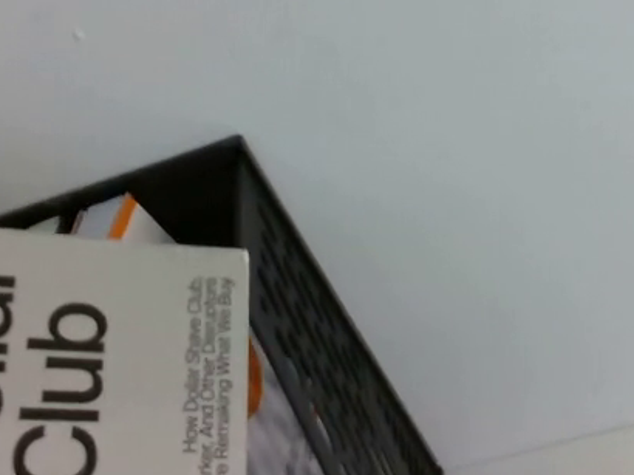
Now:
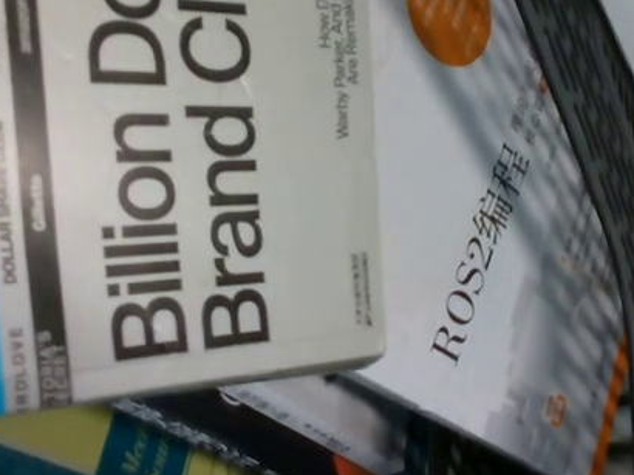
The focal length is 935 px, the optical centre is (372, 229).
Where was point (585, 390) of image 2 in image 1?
out of view
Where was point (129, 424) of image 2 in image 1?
out of view
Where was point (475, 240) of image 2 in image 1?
out of view
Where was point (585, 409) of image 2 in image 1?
out of view
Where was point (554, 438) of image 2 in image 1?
out of view
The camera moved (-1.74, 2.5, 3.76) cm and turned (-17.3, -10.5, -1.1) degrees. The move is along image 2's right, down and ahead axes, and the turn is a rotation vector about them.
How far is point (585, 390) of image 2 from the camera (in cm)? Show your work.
Match in image 1: out of view, so can't triangulate
Depth: about 40.9 cm
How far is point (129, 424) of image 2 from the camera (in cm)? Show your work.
Match in image 1: out of view, so can't triangulate
Depth: about 40.4 cm
